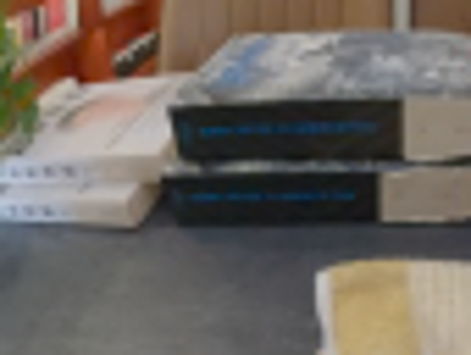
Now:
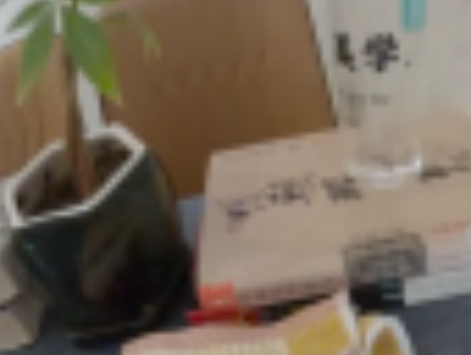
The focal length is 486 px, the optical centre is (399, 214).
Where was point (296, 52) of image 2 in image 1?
out of view
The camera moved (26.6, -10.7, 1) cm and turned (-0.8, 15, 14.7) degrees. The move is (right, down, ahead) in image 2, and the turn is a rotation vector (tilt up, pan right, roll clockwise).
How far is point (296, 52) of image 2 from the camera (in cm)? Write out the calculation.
Match in image 1: out of view, so can't triangulate
Estimated depth ≈ 83.6 cm
